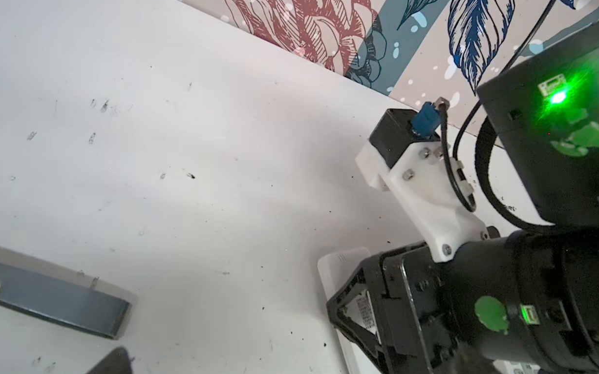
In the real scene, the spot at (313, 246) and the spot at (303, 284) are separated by 1.5 inches, point to point.
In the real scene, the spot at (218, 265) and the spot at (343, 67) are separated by 15.6 inches, point to point.
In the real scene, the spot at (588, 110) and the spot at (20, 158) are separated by 12.6 inches, point to point.
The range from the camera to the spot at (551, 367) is 5.7 inches.
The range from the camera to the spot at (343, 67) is 21.2 inches.
